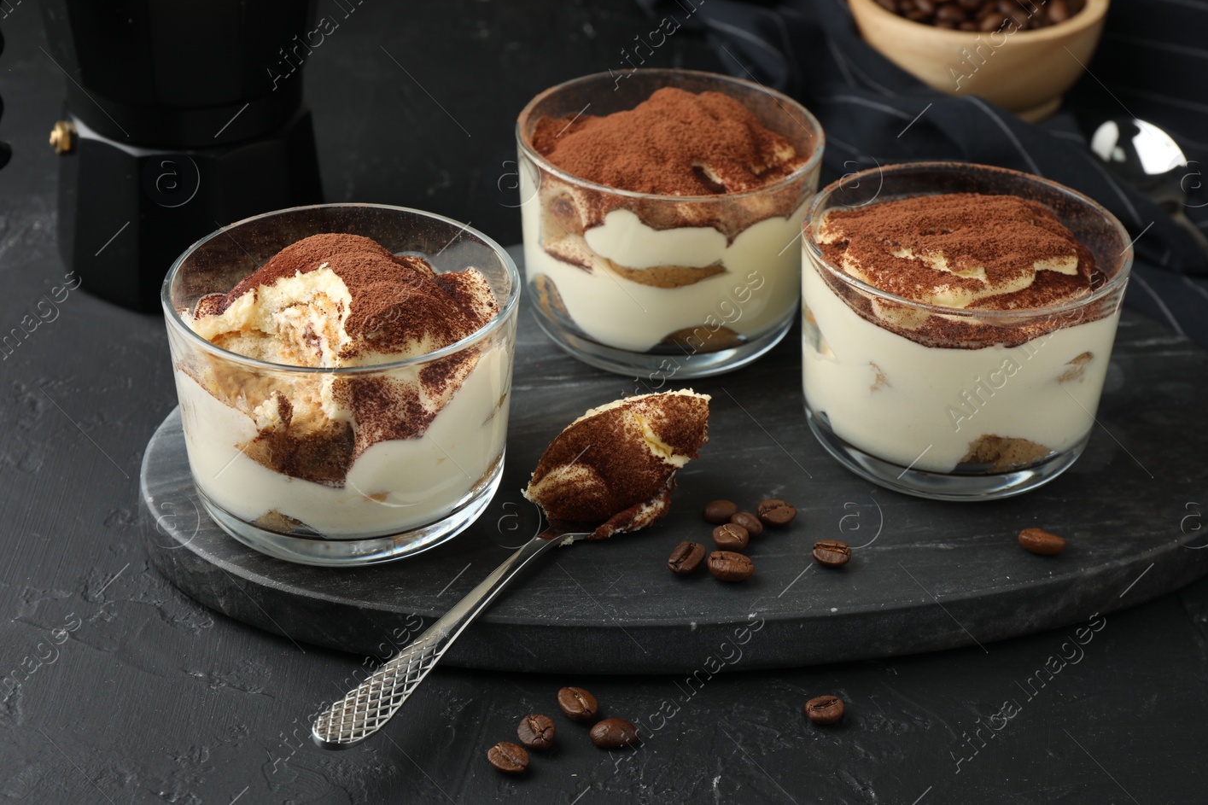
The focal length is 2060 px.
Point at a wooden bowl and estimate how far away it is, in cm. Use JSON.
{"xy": [985, 54], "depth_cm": 72.6}
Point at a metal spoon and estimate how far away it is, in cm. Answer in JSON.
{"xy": [420, 655], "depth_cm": 49.1}
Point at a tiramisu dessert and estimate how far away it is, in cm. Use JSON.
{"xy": [334, 408], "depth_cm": 48.6}
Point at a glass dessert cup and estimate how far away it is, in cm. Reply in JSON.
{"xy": [328, 401], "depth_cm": 48.6}
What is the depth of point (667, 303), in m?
0.588
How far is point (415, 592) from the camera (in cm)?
50.9
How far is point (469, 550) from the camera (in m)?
0.524
